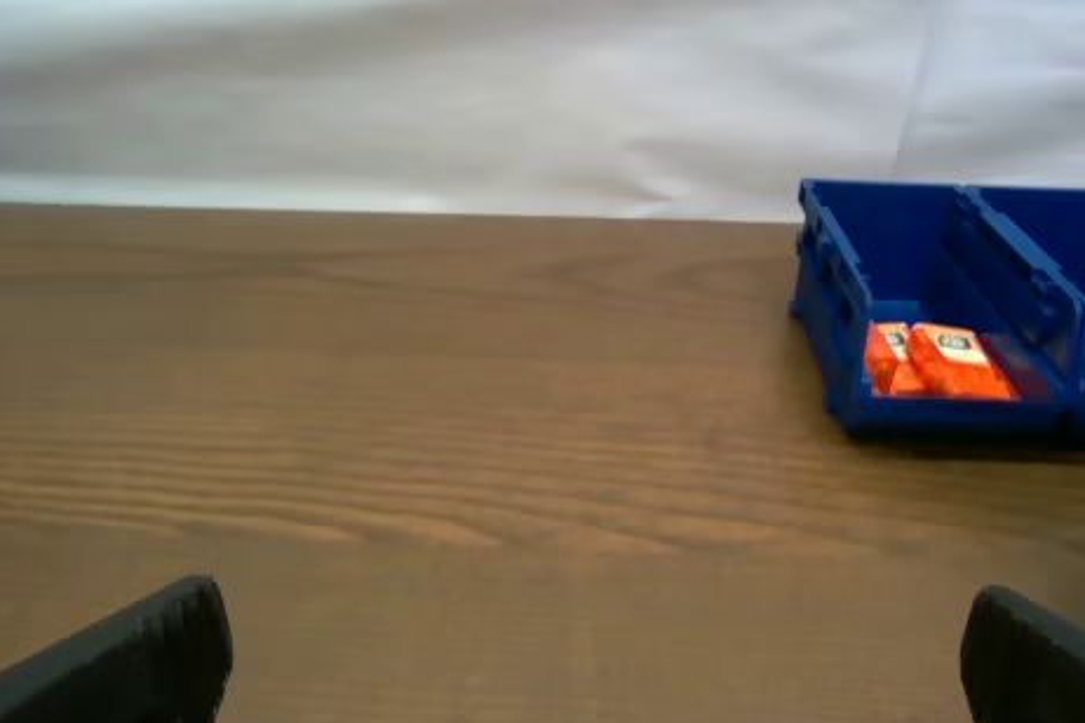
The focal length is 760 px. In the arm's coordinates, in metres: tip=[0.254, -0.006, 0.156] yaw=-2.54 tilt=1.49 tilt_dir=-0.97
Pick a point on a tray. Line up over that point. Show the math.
Tray: at (1067, 404)
Where the gripper would land: below the picture
Gap right in the picture ≈ 0.213 m
Gap up in the picture ≈ 0.235 m
Picture right, in the arm's axes = (cos(yaw), sin(yaw)) = (cos(-2.54), sin(-2.54)) = (-0.824, -0.566)
Picture up, in the arm's axes = (-sin(yaw), cos(yaw)) = (0.566, -0.824)
Move = gap right * picture right + gap up * picture up = 0.213 * (-0.824, -0.566) + 0.235 * (0.566, -0.824) = (-0.043, -0.314) m
Goal = tip + move = (0.254, -0.006) + (-0.043, -0.314) = (0.211, -0.320) m
Distance to move = sqrt((-0.043)^2 + (-0.314)^2) = 0.317 m
Already lined up (within 0.02 m)? 0.317 >= 0.02, so no
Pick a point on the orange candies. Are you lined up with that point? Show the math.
Orange candies: at (938, 360)
Where the gripper would land: below the picture
Gap right in the picture ≈ 0.166 m
Gap up in the picture ≈ 0.270 m
Picture right, in the arm's axes = (cos(yaw), sin(yaw)) = (cos(-2.54), sin(-2.54)) = (-0.824, -0.566)
Picture up, in the arm's axes = (-sin(yaw), cos(yaw)) = (0.566, -0.824)
Move = gap right * picture right + gap up * picture up = 0.166 * (-0.824, -0.566) + 0.270 * (0.566, -0.824) = (0.016, -0.316) m
Goal = tip + move = (0.254, -0.006) + (0.016, -0.316) = (0.270, -0.322) m
Distance to move = sqrt(0.016^2 + (-0.316)^2) = 0.316 m
Lined up (within 0.02 m)? 0.316 >= 0.02, so no
